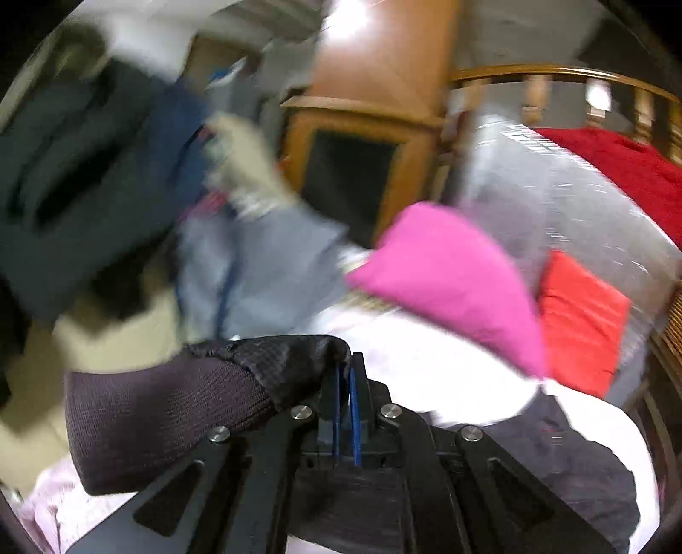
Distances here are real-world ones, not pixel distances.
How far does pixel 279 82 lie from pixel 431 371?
11.652ft

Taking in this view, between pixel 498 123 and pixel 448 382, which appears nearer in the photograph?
pixel 448 382

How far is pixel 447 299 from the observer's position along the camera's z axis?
372 mm

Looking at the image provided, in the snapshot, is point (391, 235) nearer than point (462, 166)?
Yes

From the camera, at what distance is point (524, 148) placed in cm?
54.3

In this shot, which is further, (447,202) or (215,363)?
(447,202)

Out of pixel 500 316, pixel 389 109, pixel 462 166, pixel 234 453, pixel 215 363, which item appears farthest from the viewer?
pixel 462 166

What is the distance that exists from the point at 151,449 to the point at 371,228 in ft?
2.20

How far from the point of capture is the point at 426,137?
0.51 m

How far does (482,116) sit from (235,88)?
3487mm

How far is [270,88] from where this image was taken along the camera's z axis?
250.4cm

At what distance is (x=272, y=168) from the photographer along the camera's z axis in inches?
24.68

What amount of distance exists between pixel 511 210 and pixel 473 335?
520mm

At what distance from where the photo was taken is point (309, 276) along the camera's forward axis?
372mm

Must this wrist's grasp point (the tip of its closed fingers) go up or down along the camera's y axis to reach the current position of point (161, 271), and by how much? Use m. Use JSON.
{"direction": "up", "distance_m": 0.063}

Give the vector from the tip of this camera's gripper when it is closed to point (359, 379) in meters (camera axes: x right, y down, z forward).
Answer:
(0.007, -0.002, -0.033)

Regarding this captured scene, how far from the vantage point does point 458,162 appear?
0.67 meters

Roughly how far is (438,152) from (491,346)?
517mm

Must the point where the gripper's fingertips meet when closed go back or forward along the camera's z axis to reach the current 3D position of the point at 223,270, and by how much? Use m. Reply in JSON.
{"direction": "forward", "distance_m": 0.183}

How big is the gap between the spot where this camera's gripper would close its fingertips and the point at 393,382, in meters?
0.31

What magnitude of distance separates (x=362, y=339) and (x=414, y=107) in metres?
0.55

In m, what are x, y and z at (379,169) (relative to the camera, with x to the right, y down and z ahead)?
(0.098, -0.314, 0.605)

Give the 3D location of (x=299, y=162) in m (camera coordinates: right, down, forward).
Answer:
(-0.119, -0.381, 0.686)

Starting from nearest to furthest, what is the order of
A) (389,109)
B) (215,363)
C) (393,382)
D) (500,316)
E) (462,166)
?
1. (215,363)
2. (500,316)
3. (393,382)
4. (389,109)
5. (462,166)

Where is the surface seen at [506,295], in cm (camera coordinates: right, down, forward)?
(29.1, 0.4, 39.3)

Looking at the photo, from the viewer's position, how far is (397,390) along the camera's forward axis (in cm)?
40.5

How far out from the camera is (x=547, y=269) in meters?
0.62
